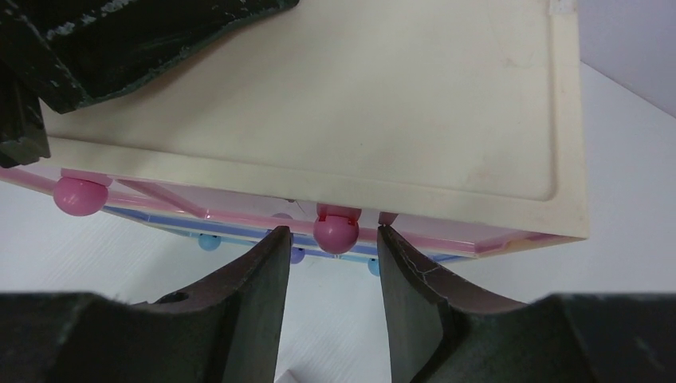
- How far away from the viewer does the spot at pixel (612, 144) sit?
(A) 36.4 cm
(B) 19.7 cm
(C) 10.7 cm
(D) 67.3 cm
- A
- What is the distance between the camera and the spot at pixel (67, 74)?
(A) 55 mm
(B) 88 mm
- B
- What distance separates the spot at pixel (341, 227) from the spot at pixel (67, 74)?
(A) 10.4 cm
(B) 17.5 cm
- A
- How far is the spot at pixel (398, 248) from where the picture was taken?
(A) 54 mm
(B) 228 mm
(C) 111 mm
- C
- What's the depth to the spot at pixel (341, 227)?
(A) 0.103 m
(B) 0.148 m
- B
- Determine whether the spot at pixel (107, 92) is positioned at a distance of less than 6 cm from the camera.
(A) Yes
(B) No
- B
